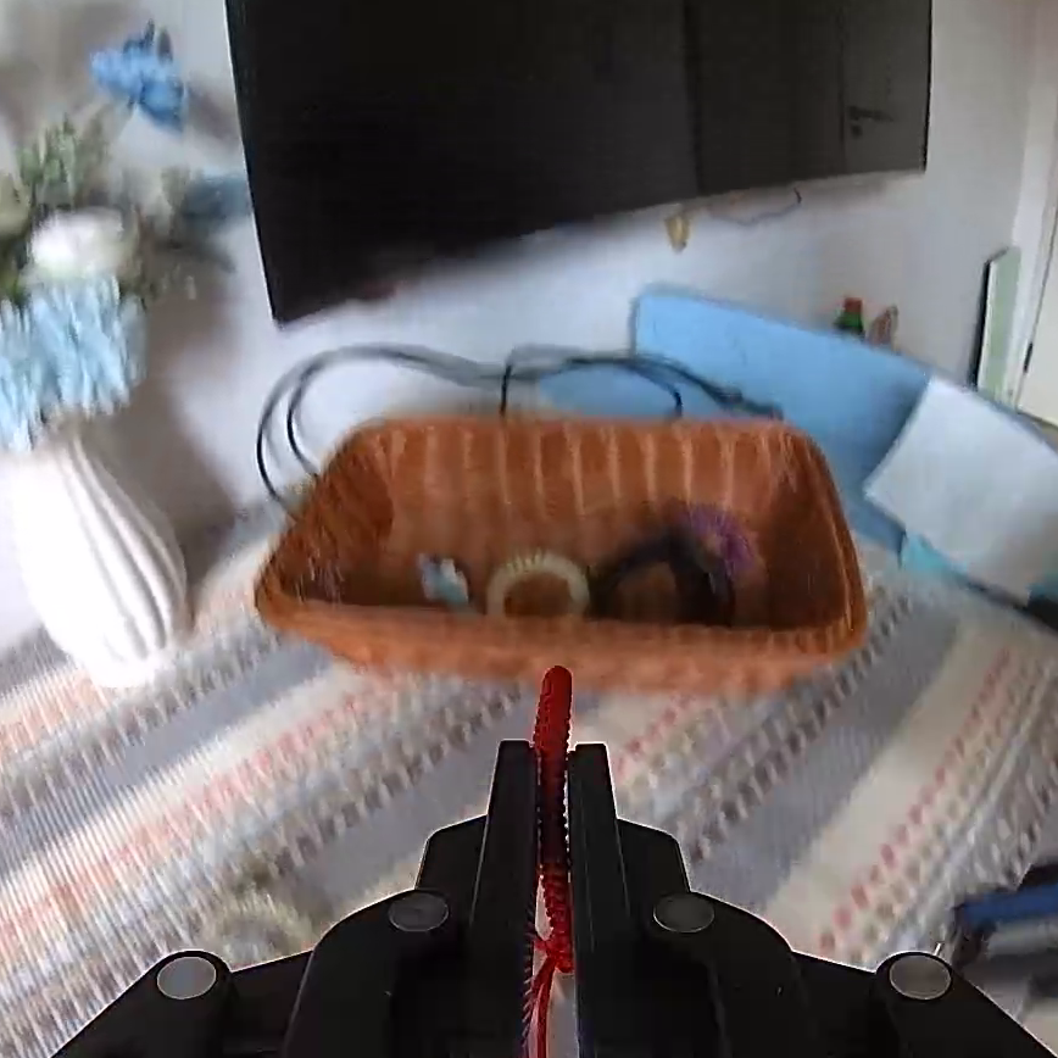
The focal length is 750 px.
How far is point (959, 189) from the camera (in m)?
1.376
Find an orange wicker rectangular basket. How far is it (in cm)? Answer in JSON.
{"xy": [379, 512], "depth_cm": 46.1}
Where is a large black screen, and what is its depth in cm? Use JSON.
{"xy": [574, 0], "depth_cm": 39.5}
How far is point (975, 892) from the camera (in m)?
0.267
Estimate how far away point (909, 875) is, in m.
0.278
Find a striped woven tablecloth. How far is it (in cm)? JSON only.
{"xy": [184, 806], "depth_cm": 32.0}
